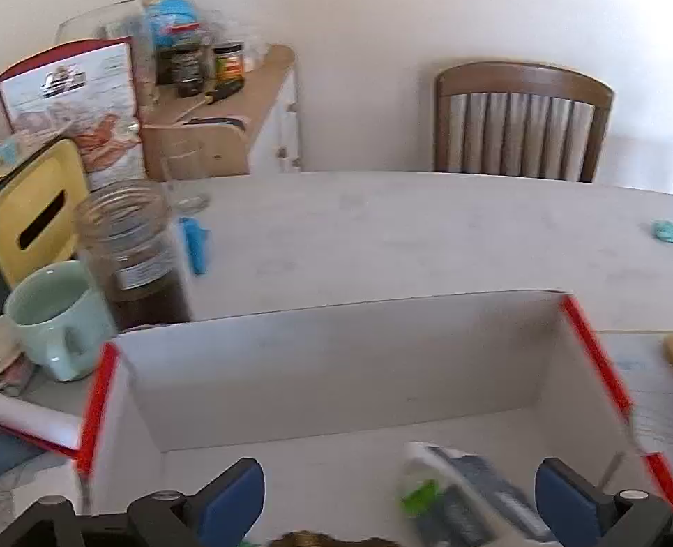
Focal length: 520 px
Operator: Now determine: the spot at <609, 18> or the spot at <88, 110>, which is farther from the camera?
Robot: Farther: the spot at <609, 18>
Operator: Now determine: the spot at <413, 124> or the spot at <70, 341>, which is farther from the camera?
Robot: Farther: the spot at <413, 124>
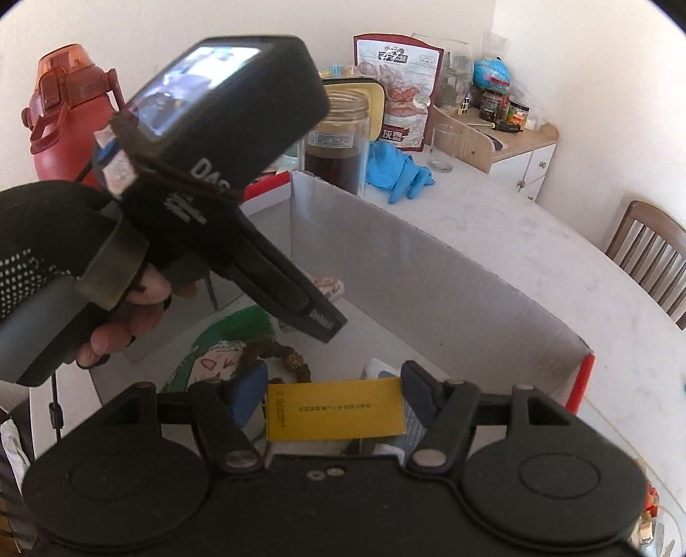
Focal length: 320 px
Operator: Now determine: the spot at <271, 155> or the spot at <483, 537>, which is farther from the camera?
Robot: Farther: the spot at <271, 155>
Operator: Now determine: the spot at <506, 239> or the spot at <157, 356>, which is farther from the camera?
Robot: Farther: the spot at <506, 239>
